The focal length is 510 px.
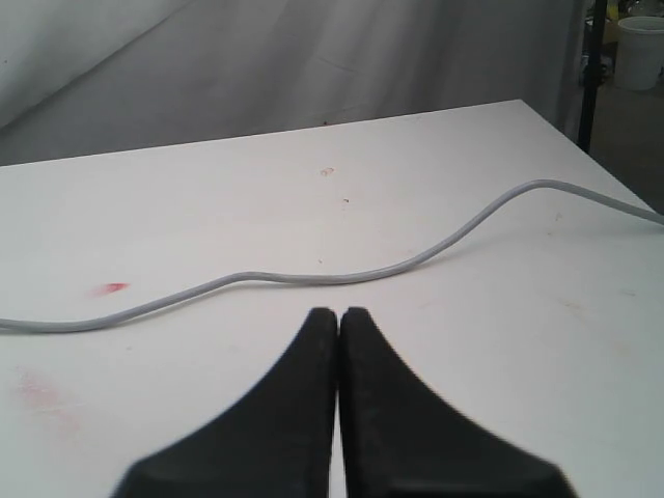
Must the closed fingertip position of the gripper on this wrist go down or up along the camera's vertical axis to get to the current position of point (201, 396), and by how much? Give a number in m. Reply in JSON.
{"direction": "down", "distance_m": 0.075}

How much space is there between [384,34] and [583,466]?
812 millimetres

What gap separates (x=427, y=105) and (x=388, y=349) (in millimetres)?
970

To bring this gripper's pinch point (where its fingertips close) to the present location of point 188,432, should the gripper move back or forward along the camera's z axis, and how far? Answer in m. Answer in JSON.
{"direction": "forward", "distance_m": 0.192}

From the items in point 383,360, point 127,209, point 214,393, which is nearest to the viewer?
point 383,360

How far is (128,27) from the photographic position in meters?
0.854

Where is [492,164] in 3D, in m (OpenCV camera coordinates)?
(0.174, -0.070, 0.554)

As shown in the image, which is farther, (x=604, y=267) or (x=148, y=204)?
(x=148, y=204)

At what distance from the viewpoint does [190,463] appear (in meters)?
0.056

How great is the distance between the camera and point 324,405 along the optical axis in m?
0.076

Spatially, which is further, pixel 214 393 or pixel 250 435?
pixel 214 393

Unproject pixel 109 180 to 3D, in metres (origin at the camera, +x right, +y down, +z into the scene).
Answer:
(-0.260, -0.058, 0.603)

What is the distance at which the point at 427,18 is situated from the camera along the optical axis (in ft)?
3.032

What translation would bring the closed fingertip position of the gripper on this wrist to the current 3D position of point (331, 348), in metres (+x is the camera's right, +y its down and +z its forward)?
(-0.002, -0.011, -0.024)

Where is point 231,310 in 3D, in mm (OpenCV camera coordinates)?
(-77, 63, 398)

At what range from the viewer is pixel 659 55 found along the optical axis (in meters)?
2.522

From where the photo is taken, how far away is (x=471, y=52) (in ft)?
3.173

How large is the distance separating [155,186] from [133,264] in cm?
14.6

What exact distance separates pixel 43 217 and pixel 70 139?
44.9 cm

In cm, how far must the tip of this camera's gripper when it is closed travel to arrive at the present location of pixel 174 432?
23.3

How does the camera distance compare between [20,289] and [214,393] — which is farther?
[20,289]

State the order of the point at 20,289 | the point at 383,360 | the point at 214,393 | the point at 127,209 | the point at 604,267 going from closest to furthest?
the point at 383,360 → the point at 214,393 → the point at 604,267 → the point at 20,289 → the point at 127,209

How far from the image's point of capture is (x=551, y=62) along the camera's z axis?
3.252 feet

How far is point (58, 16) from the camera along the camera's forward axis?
2.707ft

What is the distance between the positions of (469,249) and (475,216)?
5.6 centimetres

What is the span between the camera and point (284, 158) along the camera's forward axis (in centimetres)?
61.2
